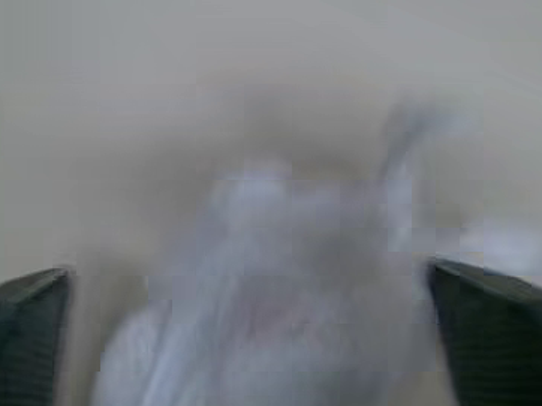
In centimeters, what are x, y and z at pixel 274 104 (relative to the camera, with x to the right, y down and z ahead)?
(0.1, -2.4, 14.9)

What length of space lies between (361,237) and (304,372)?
0.03 meters

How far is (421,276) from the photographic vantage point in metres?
0.11

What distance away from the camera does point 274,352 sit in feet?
0.32

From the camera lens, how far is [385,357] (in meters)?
0.10

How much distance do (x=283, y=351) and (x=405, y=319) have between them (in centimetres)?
2.5

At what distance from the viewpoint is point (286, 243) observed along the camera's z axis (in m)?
0.11

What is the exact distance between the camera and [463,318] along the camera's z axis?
3.64 inches

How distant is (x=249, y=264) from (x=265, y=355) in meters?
0.02

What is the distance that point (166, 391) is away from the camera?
0.303 ft

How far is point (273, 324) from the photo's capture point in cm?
10.2

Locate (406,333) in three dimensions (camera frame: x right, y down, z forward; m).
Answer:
(0.024, 0.024, 0.110)

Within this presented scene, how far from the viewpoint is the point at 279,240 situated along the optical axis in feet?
0.37

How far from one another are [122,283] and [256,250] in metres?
0.03

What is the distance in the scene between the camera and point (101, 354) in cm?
11.5

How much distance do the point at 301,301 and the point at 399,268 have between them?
0.02 metres

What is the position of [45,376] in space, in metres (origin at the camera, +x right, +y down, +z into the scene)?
(-0.033, 0.026, 0.082)
